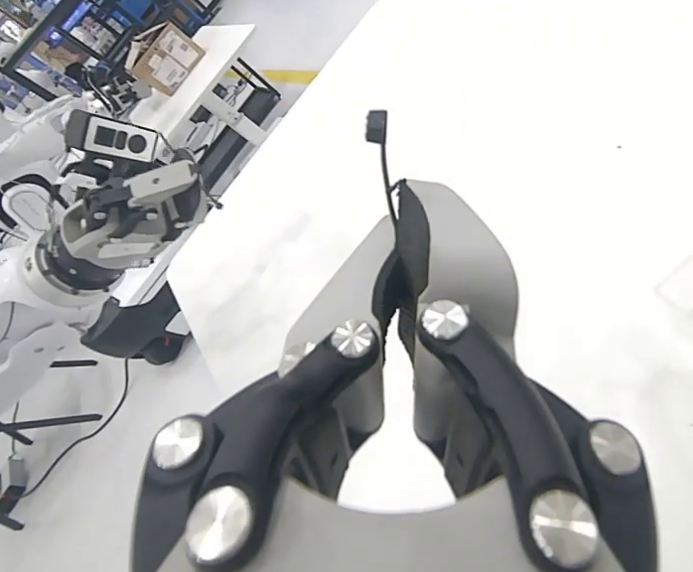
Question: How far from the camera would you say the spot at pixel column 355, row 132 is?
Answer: It's 53.3 centimetres away.

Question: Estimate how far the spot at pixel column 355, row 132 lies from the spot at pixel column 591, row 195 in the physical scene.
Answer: Around 31.9 centimetres.

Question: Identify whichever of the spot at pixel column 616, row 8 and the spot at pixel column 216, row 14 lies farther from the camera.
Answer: The spot at pixel column 216, row 14 sits farther back.

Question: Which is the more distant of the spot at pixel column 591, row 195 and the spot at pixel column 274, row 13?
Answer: The spot at pixel column 274, row 13 sits farther back.

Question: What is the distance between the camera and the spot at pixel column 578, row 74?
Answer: 33.0 centimetres from the camera.

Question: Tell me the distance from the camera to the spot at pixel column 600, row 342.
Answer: 24.9 centimetres from the camera.

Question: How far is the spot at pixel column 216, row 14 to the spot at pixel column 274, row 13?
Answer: approx 157.1 centimetres

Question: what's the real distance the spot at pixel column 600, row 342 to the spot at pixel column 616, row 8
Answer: Close to 29.7 centimetres.

